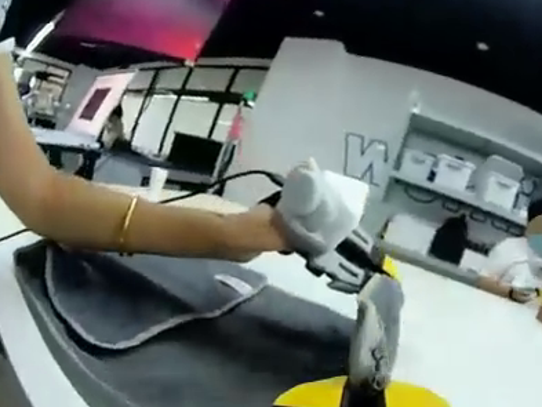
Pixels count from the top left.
Of pixel [297, 320] and pixel [105, 217], the one farther from the camera is pixel [297, 320].
Measured from the camera, pixel [433, 276] is 94.9 centimeters away.
The Euclidean distance from pixel [277, 167] to pixel [433, 276] measures 221.3 centimeters.
Relative to the camera, pixel [207, 79] sits at a depth of 421.2 centimeters.
Of pixel [508, 340] and pixel [330, 153], the camera is farther from pixel [330, 153].
Along the camera's viewing axis, pixel [277, 167] is 299.8 centimeters out.
